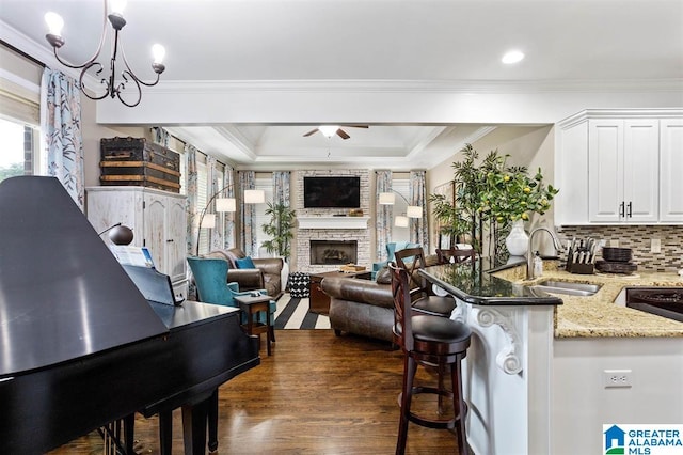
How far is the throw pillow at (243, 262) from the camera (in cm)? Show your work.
Edges: (235, 265), (255, 264)
True span ≈ 33.4 cm
Span in pixels = sqrt((255 - 235)^2 + (265 - 264)^2) = 20 px
Focal length ≈ 330 px
Distance from the camera = focal length * true span / span in pixels = 330 * 33.4 / 20 = 551.1 cm
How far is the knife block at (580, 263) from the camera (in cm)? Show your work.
Edges: (565, 265), (595, 265)
True span ≈ 27.8 cm
Span in pixels = 595 - 565 = 30 px
Distance from the camera = focal length * true span / span in pixels = 330 * 27.8 / 30 = 305.8 cm
